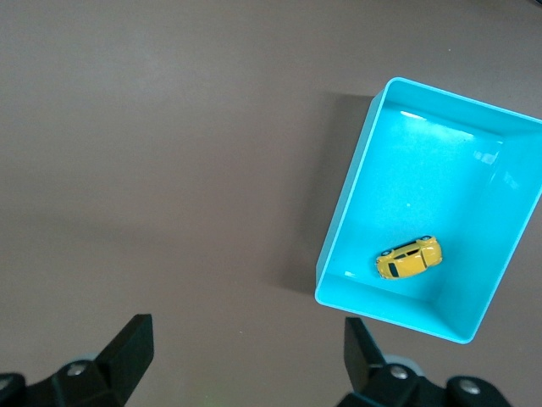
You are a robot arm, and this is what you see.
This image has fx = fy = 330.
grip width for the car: 5.2 centimeters.
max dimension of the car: 10.5 centimeters.
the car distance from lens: 51.9 centimeters.
